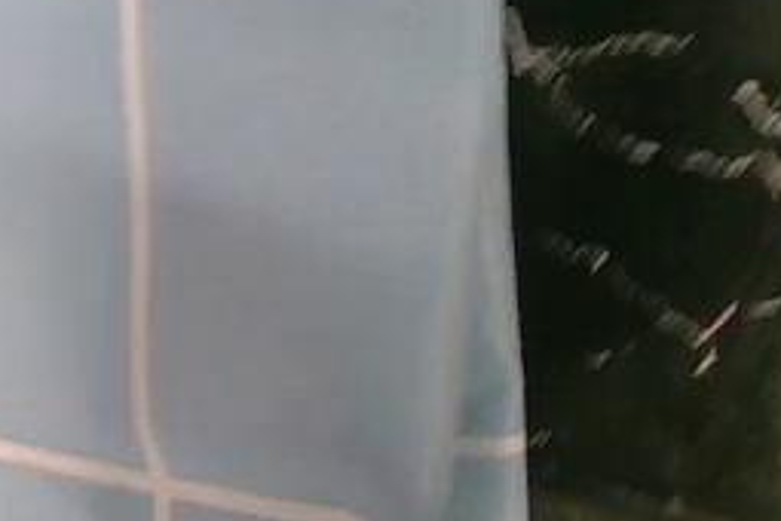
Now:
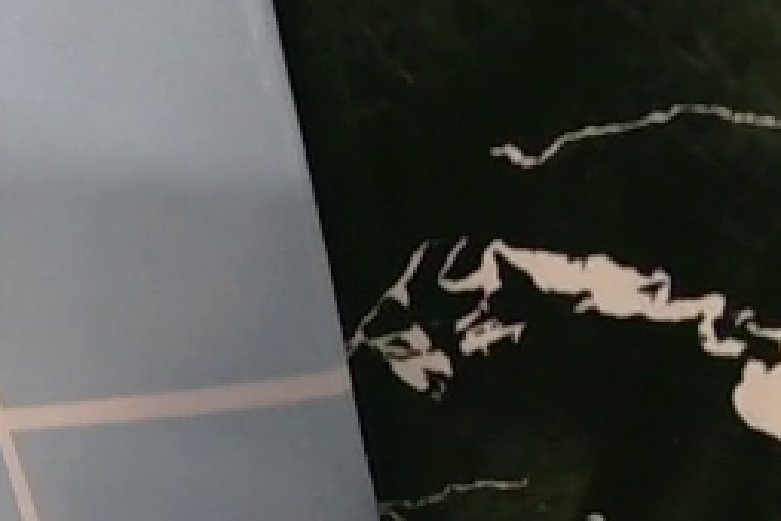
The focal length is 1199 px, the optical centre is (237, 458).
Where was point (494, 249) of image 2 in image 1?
out of view
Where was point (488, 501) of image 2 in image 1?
[645, 57]
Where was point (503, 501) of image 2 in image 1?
[660, 59]
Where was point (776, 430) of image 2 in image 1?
out of view
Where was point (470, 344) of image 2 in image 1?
out of view
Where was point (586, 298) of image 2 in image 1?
out of view
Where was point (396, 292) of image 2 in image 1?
out of view
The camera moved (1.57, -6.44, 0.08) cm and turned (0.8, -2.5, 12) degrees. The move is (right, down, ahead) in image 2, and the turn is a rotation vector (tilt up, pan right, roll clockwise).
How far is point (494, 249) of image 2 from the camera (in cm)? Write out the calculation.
Same point in image 1: out of view, so can't triangulate
Depth ≈ 13.4 cm
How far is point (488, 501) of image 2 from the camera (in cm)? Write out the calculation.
Same point in image 1: (645, 57)
Lens distortion: small
With the camera's turn undone = (645, 57) rotated by (-0.8, 2.5, -12) degrees = (610, -12)
Shift in y = -12 − 501 = -513 px
Pixels from centre = -12 − 458 = -470 px
Depth = (focal length × move down − pixels from centre × move ahead) / shift = (1199 × (-6.44) − (-470) × 0.08) / (-513) = (-7721.56 − (-37.6)) / (-513) = -7683.96 / (-513) = 15.0 cm
